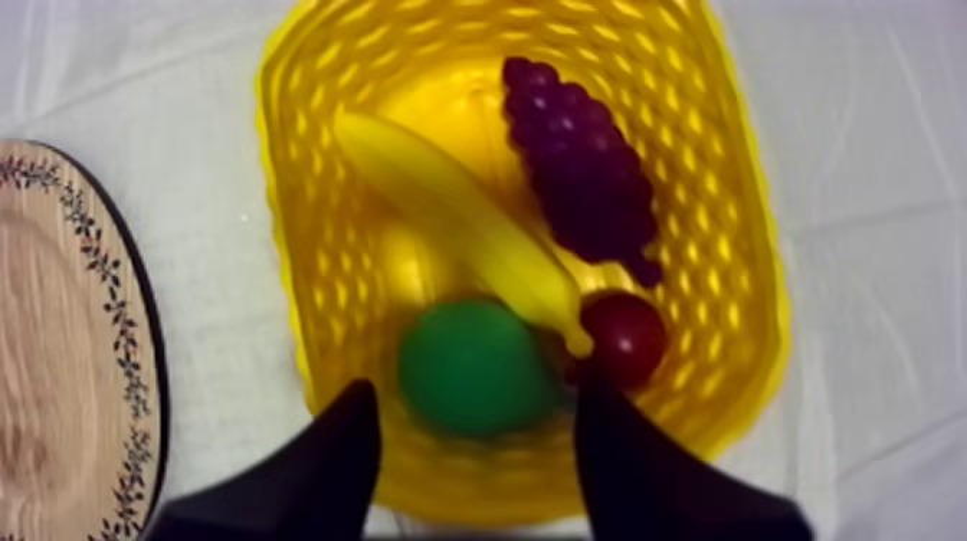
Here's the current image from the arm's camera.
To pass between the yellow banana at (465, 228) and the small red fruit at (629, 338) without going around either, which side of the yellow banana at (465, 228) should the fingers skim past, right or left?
right
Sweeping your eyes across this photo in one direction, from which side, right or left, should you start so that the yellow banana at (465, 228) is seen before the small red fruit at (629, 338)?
left
